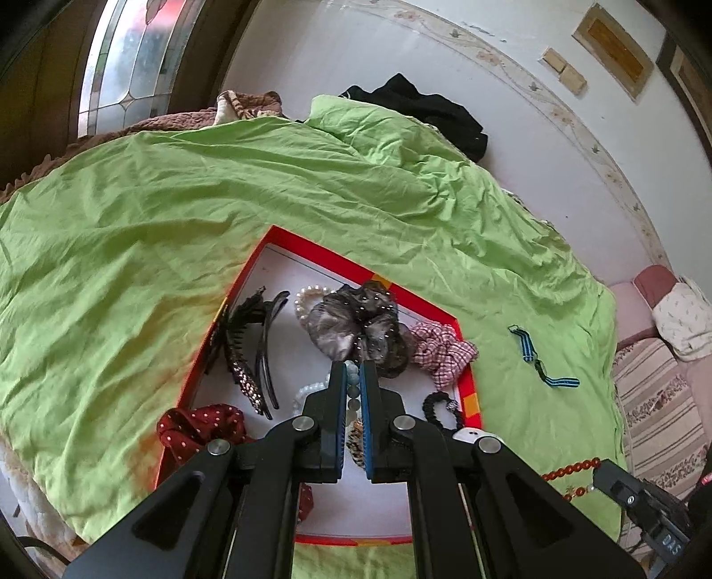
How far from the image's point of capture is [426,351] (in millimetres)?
265

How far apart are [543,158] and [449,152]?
0.41 metres

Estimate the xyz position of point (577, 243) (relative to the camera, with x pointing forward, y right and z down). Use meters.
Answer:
(0.767, 0.847, -0.205)

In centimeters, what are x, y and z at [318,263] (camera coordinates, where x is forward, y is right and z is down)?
(30.5, -4.0, -3.8)

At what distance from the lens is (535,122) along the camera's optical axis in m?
0.60

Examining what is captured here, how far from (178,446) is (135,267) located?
0.16 meters

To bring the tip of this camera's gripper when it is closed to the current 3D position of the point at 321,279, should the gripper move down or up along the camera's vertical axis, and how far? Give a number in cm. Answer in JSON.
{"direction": "up", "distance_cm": 5.5}

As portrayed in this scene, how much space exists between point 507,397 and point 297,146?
565 millimetres

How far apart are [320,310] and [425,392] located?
0.462 feet

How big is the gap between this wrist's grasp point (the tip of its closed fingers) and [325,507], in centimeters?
11.5

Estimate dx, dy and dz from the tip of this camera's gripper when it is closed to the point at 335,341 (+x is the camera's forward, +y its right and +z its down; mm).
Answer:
(88, -15, 0)

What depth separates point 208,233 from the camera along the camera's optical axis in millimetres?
250

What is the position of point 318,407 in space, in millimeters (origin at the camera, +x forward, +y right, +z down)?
(90, -13, 38)

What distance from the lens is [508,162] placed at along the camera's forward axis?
0.71m

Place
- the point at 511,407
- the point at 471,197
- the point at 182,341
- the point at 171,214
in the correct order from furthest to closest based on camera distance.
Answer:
the point at 471,197 > the point at 511,407 > the point at 171,214 > the point at 182,341

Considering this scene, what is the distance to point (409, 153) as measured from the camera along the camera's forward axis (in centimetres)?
56.0

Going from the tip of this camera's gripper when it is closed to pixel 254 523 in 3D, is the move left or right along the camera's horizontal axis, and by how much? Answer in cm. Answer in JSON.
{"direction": "left", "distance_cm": 2.1}

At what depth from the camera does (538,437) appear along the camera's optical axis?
32.8 cm

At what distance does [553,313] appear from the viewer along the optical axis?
0.59m

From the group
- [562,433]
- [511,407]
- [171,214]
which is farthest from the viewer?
[562,433]

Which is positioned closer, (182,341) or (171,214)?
(182,341)

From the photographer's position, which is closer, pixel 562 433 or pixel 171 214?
pixel 171 214

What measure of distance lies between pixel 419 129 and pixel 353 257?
0.42 m

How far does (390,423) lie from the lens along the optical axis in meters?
0.08

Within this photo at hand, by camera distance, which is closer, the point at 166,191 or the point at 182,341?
the point at 182,341

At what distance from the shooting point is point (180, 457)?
96mm

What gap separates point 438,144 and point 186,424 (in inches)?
27.32
